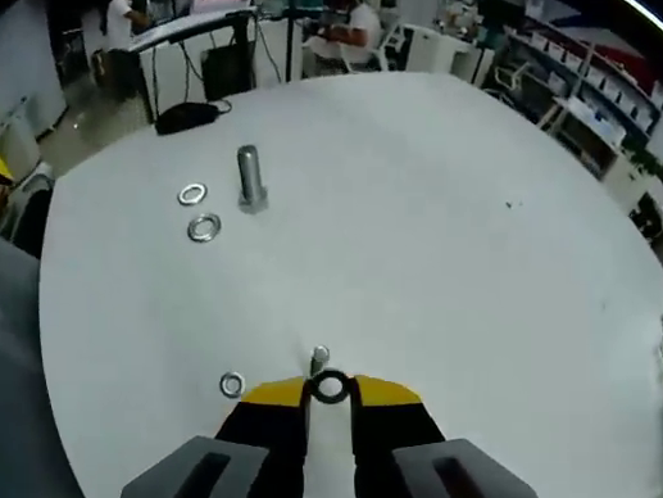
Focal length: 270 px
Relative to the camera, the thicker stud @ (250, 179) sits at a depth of 239 mm.
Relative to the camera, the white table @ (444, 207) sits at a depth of 303 mm.
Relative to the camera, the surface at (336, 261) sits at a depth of 241 mm.
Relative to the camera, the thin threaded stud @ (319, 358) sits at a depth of 130 mm.
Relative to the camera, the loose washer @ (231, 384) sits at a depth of 167 mm.
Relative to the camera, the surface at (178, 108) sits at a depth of 352 mm.
